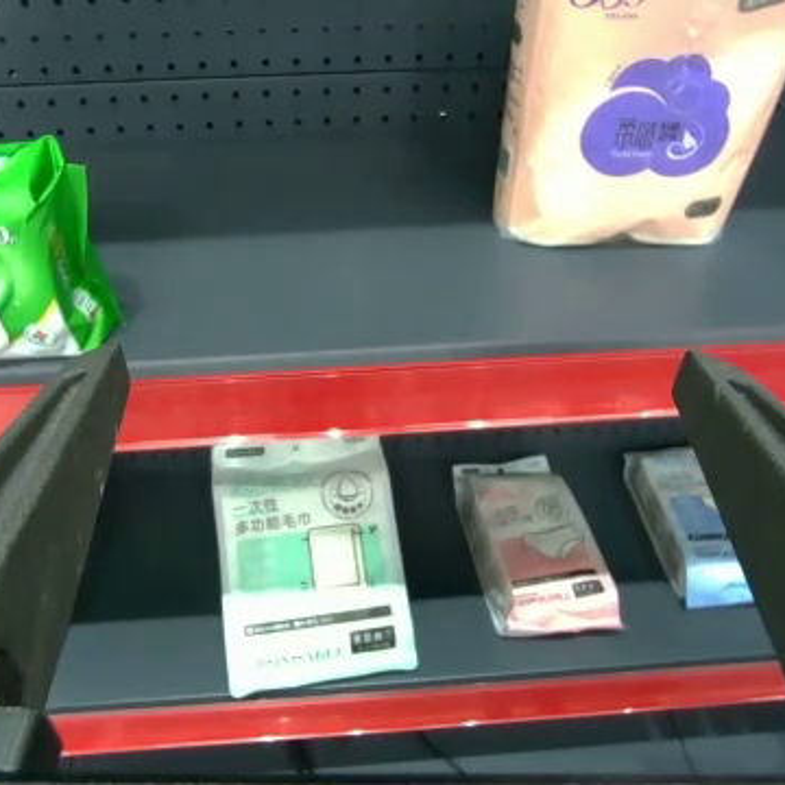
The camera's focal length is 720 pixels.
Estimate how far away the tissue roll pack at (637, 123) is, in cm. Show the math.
Real size ≈ 14.8 cm
Edge pixels: (504, 123), (766, 123)
Size in pixels = 766 - 504 = 262 px
Distance from the camera = focal length * real size / size in pixels = 720 * 14.8 / 262 = 40.7 cm
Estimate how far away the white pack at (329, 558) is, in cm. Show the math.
Real size ≈ 16.8 cm
Edge pixels: (224, 572), (397, 550)
Size in pixels = sqrt((397 - 224)^2 + (572 - 550)^2) = 174 px
Distance from the camera = focal length * real size / size in pixels = 720 * 16.8 / 174 = 69.5 cm
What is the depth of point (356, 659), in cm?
65.9
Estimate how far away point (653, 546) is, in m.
0.775
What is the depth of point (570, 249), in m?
0.468
